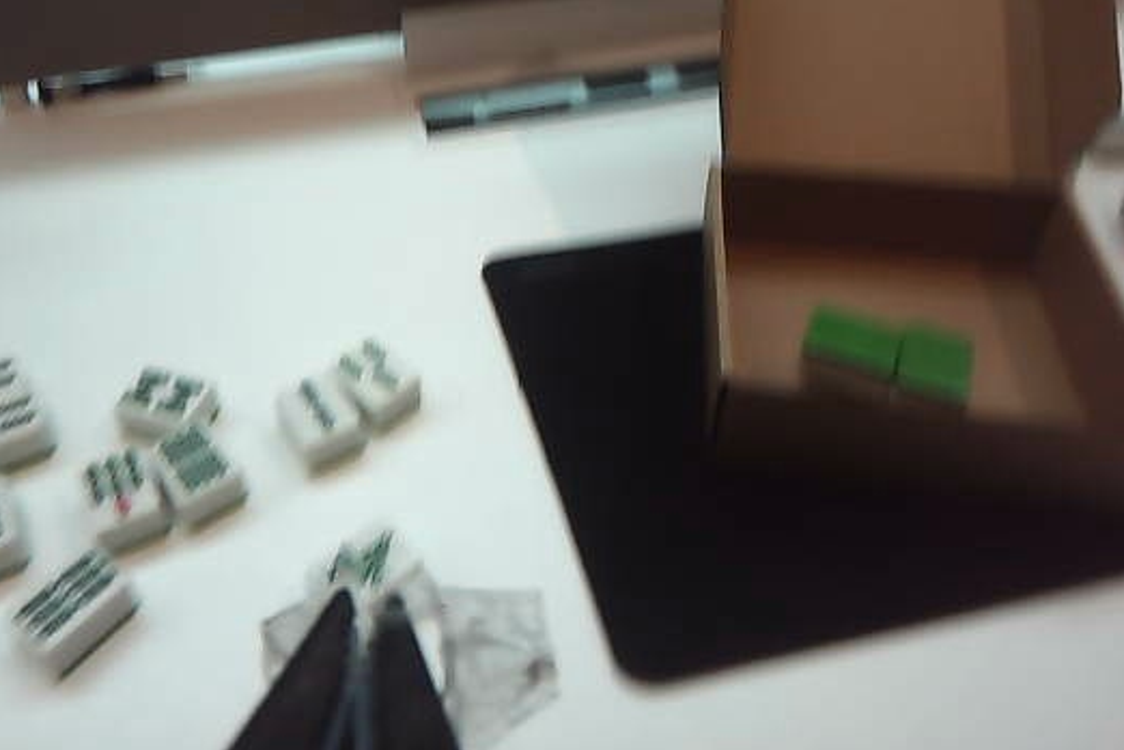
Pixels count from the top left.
The estimate for the length of the face-up tile at (x=199, y=468) is 4.7 centimeters.
Side to side, the width of the face-up tile at (x=199, y=468) is about 3.3 centimeters.
The estimated depth of the face-up tile at (x=199, y=468) from the camera is 48.1 centimeters.
